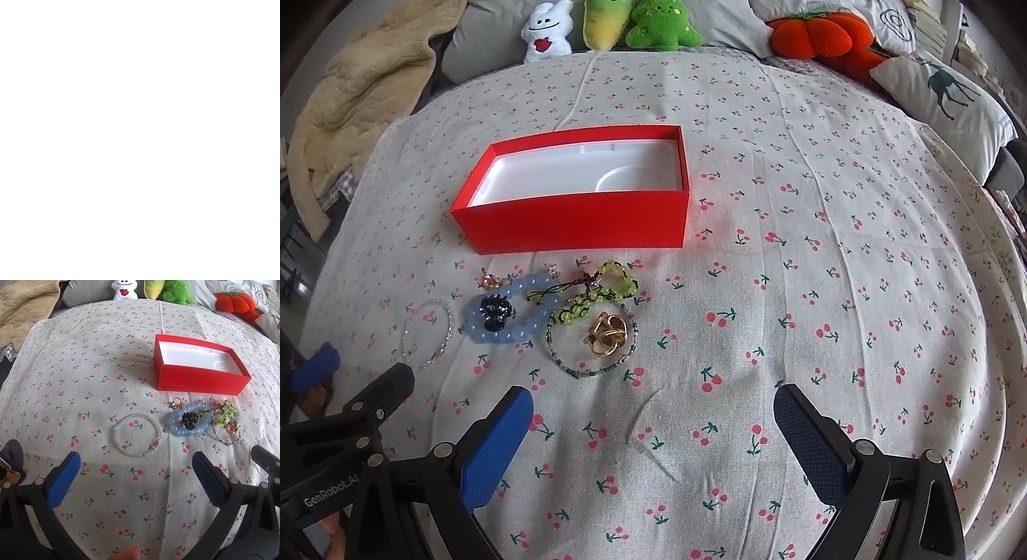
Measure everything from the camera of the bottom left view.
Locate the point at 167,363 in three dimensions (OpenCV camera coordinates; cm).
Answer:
(4.5, -9.1, 19.7)

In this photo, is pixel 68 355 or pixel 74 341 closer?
pixel 68 355

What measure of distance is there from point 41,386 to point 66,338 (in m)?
0.200

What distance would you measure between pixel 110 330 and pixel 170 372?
0.815 feet

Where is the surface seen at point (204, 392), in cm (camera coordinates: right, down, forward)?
(11.7, -4.9, 21.6)

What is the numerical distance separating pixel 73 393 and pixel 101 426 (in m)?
0.084

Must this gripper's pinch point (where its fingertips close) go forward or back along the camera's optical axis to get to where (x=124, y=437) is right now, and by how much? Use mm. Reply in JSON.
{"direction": "forward", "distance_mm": 45}

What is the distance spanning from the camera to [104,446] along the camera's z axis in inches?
6.65

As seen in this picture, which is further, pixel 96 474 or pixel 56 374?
pixel 56 374

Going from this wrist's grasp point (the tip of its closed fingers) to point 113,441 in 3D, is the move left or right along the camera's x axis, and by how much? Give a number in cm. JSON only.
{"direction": "left", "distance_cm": 3.0}

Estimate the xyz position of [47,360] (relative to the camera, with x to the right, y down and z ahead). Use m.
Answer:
(-0.244, -0.159, 0.262)

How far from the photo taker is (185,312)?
1.070 feet

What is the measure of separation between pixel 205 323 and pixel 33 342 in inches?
26.23

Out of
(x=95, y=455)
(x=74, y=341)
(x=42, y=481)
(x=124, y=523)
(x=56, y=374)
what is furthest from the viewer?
(x=74, y=341)

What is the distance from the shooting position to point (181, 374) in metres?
0.180

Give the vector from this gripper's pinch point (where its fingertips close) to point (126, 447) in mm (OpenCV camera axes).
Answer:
(-12, 5, 39)

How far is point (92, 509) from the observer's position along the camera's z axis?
0.419 feet

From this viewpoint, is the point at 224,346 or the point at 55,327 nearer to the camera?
the point at 224,346

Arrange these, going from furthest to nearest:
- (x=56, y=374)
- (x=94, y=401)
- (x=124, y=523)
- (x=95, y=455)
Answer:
(x=56, y=374) > (x=94, y=401) > (x=95, y=455) > (x=124, y=523)

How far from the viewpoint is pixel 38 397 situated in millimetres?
211

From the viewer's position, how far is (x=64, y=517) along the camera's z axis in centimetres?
11.7

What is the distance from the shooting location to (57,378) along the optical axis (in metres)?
0.224

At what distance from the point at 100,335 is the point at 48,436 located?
0.903 ft

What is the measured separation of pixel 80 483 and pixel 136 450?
8.5 centimetres

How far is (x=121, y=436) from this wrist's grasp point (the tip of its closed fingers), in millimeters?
50

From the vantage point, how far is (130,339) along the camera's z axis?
27.3cm

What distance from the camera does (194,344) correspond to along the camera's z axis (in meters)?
0.216
